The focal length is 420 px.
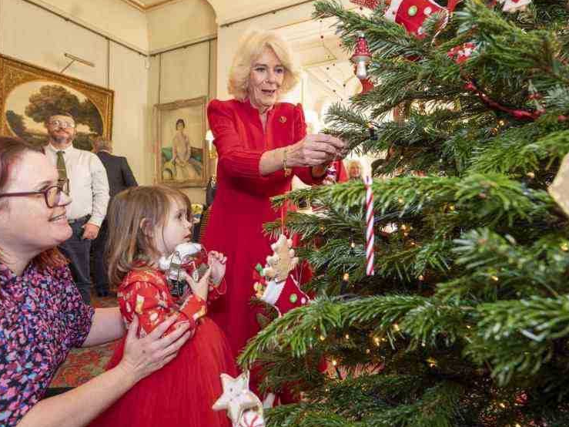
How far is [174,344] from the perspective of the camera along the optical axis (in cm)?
120

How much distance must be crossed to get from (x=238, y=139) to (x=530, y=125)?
41.8 inches

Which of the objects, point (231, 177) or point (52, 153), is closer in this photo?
point (231, 177)

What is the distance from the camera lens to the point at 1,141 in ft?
3.32

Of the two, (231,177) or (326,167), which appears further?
(231,177)

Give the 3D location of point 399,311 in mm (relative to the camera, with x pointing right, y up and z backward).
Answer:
(160, -136, -581)

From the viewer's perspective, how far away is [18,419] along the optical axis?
0.86m

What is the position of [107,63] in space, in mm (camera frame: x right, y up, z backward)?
(-2807, 2379, -6790)

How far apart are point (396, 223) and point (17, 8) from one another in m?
6.63

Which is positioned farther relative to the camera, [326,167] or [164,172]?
[164,172]

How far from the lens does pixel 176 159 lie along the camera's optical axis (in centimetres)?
715

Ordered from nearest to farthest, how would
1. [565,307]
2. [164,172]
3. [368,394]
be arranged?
[565,307]
[368,394]
[164,172]

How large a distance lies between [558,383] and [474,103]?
518 mm

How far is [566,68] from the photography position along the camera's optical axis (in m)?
0.50

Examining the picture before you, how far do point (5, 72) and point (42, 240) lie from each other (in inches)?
223

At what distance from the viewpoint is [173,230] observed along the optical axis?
59.9 inches

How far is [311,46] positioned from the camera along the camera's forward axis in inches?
227

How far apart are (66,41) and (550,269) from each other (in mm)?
7221

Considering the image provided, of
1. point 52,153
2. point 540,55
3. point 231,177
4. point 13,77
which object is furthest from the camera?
point 13,77

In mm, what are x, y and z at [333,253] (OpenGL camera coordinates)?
(100, -81, -862)

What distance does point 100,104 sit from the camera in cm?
663

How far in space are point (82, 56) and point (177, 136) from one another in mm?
1777

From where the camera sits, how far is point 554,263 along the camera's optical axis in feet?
1.32
